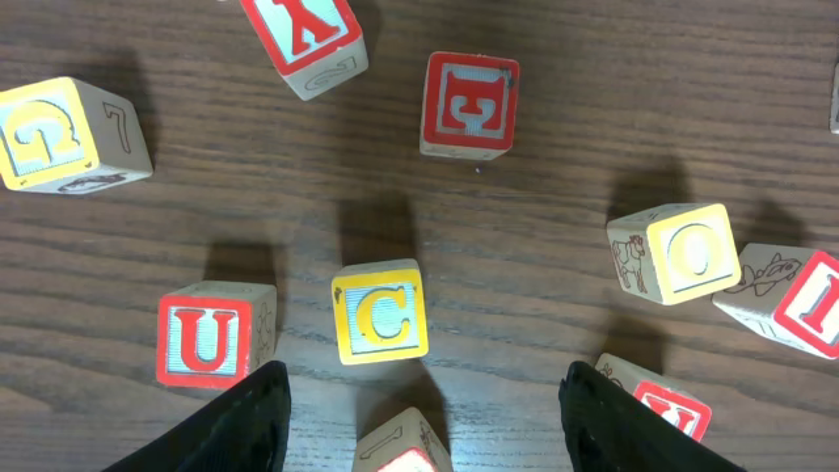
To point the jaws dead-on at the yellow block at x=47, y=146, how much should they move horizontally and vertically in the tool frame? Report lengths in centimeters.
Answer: left: 11.7, up: 3.9
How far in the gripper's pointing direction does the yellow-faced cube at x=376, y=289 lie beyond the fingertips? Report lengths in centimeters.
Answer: 4.8
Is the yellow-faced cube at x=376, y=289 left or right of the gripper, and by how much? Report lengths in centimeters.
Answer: left: 1.4
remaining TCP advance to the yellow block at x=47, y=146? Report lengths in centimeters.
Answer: 6.1
